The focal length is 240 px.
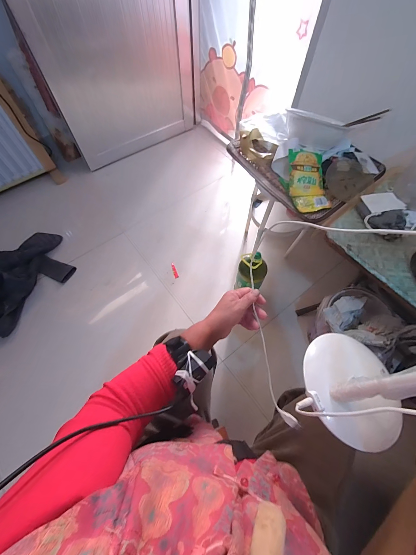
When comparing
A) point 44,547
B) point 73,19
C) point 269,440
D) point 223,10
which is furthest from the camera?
point 223,10

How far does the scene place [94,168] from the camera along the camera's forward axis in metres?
1.525

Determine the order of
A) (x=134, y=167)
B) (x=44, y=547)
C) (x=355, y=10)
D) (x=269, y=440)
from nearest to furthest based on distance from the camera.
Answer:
(x=44, y=547), (x=269, y=440), (x=355, y=10), (x=134, y=167)

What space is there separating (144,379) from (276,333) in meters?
0.707

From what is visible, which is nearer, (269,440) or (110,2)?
(269,440)

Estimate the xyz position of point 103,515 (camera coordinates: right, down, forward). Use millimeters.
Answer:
(-85, 193, 193)

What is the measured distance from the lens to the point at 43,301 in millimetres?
1116

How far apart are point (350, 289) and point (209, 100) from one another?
4.752 feet

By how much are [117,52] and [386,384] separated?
63.85 inches

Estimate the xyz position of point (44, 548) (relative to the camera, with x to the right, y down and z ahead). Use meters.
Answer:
(-0.111, 0.184, 0.162)

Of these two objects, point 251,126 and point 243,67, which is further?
point 243,67

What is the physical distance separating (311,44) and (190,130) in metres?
0.992

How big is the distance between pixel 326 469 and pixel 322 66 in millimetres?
1193

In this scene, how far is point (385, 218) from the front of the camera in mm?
648

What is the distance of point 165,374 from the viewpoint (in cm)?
37.6

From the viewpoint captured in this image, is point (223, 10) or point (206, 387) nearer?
point (206, 387)

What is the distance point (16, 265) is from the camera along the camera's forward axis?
108.5 cm

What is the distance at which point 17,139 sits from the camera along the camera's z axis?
49.16 inches

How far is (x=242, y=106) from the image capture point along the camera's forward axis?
52.38 inches

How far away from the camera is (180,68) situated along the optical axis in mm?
1351

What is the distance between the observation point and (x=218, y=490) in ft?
0.847

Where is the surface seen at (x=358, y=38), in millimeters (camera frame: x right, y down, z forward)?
(472, -751, 750)

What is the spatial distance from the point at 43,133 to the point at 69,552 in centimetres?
180.7
